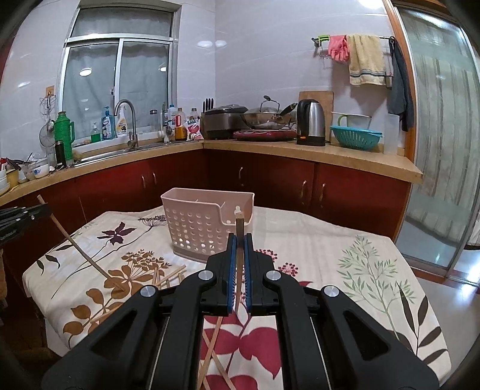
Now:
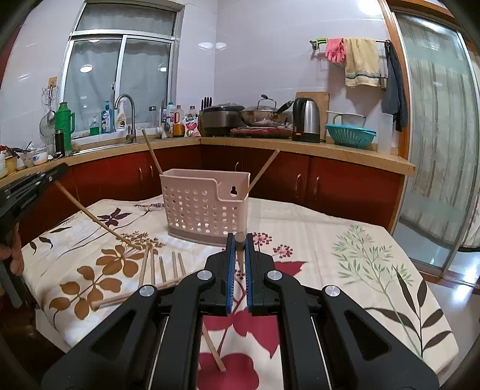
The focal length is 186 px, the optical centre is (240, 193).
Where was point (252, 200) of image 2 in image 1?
[257, 209]
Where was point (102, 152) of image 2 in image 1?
[103, 162]
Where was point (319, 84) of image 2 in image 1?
[323, 82]
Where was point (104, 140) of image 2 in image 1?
[106, 147]
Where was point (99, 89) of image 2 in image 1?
[98, 94]
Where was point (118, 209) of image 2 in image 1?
[123, 223]
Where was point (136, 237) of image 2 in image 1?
[142, 256]
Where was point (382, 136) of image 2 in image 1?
[389, 136]
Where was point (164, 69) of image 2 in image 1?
[164, 69]
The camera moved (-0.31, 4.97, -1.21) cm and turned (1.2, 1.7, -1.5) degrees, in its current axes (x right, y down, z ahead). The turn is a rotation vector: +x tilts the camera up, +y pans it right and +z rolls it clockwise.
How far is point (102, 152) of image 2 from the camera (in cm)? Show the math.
Same point in image 1: (103, 162)
Lens distortion: too large to triangulate
Depth by eye ~ 69.5 cm
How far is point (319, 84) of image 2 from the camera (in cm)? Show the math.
Same point in image 1: (323, 82)
Lens distortion: too large to triangulate
Depth by eye ~ 103.2 cm
